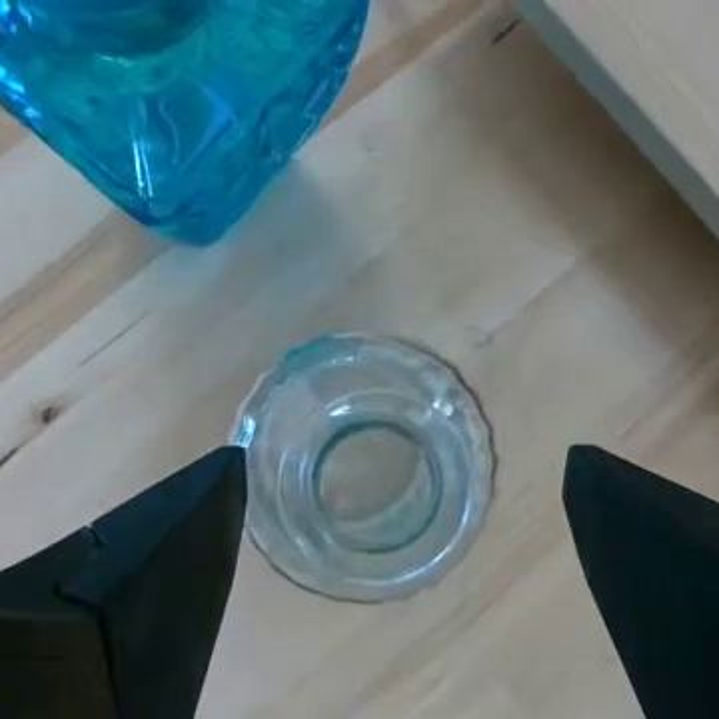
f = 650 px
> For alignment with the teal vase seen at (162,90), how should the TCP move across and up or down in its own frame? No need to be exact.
Go 5 cm left and 6 cm up.
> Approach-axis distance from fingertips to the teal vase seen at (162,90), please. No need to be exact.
Estimated 4 cm.
